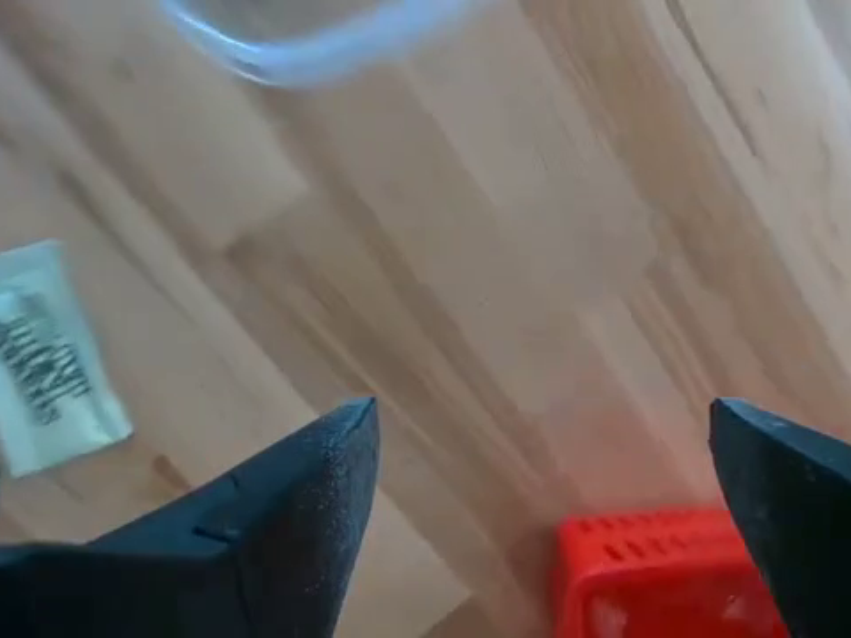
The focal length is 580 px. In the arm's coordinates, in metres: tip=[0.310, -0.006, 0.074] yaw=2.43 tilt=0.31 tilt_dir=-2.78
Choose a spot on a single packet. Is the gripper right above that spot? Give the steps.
Single packet: at (29, 362)
Spot straight below the gripper: (486, 351)
Error right in the picture ≈ -0.138 m
Error up in the picture ≈ 0.000 m
Picture right, in the arm's axes = (cos(yaw), sin(yaw)) = (cos(2.43), sin(2.43)) = (-0.757, 0.653)
Picture up, in the arm's axes = (-sin(yaw), cos(yaw)) = (-0.653, -0.757)
Move = error right · picture right + error up · picture up = -0.138 · (-0.757, 0.653) + 0.000 · (-0.653, -0.757) = (0.104, -0.090) m
New position = tip + move = (0.310, -0.006) + (0.104, -0.090) = (0.414, -0.096) m
Length of the move = √(0.104² + (-0.090)²) = 0.138 m
Lined up (within 0.02 m)? 0.138 ≥ 0.02, so no
